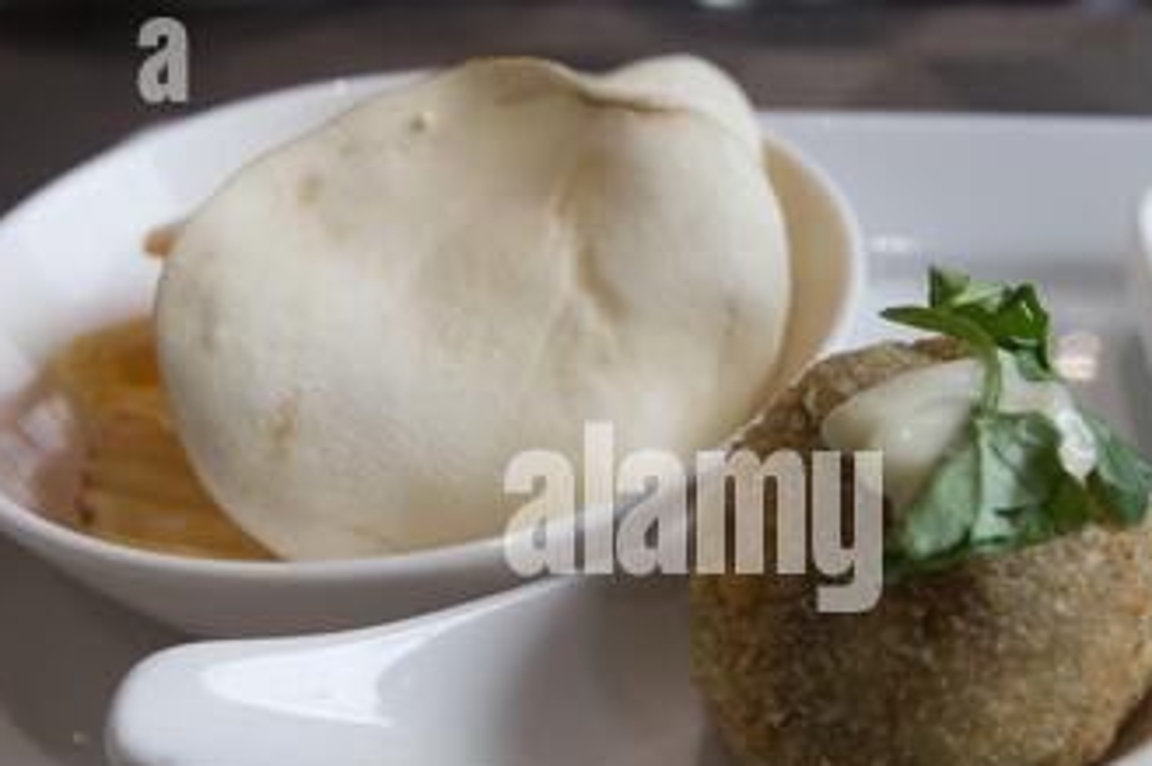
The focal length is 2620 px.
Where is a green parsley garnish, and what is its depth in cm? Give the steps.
Position in the image: (1006, 445)
Opposite edges: (985, 281), (1017, 547)
Span in the image = sqrt((1017 - 985)**2 + (547 - 281)**2) = 268 px
Real span ~ 2.9 cm
Depth = focal length * real span / span in the image = 2620 * 2.9 / 268 = 28.4 cm
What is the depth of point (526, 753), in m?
0.317
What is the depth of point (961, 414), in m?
0.290
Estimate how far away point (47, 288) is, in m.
0.389
